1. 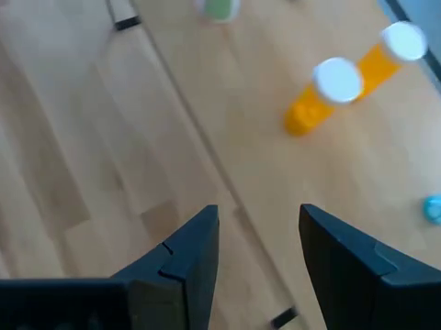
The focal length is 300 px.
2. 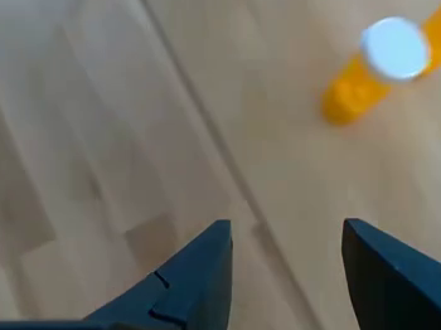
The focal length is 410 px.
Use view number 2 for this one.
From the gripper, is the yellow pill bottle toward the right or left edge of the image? right
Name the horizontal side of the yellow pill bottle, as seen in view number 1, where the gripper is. left
